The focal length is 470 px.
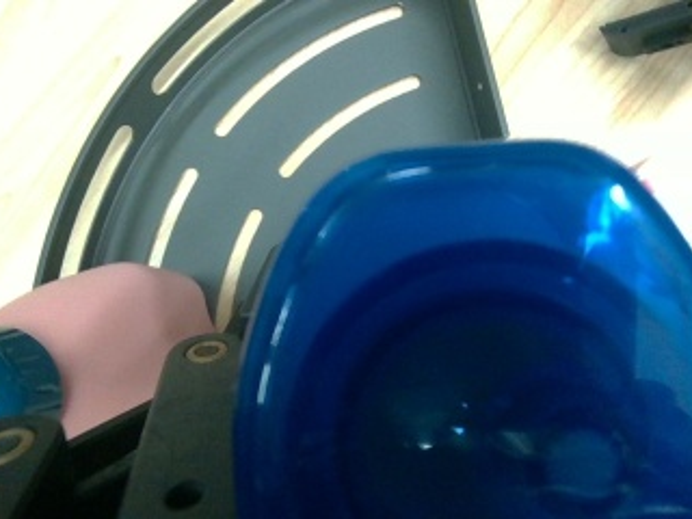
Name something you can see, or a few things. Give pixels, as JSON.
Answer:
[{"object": "blue translucent bottle", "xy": [500, 349]}]

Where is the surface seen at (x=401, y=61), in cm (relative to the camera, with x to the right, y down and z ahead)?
(2.9, -10.3, 24.3)

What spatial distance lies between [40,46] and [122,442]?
0.264 meters

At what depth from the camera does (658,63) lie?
24.0 cm

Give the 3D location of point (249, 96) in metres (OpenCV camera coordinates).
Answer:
(-0.050, -0.085, 0.245)

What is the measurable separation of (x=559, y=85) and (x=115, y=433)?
25.2 cm

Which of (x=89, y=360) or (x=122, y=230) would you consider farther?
(x=122, y=230)

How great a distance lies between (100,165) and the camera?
235mm

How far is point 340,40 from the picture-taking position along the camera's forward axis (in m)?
0.247

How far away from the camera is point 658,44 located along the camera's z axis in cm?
21.6

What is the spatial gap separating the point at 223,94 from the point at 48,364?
0.553 ft

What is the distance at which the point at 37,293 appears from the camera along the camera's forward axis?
0.486 ft

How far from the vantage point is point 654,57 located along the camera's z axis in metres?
0.240

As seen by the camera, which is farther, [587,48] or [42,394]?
[587,48]

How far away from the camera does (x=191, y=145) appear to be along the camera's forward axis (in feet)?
0.797

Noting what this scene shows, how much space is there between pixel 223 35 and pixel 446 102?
0.392ft

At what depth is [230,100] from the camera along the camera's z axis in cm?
24.5

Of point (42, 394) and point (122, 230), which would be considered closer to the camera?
point (42, 394)
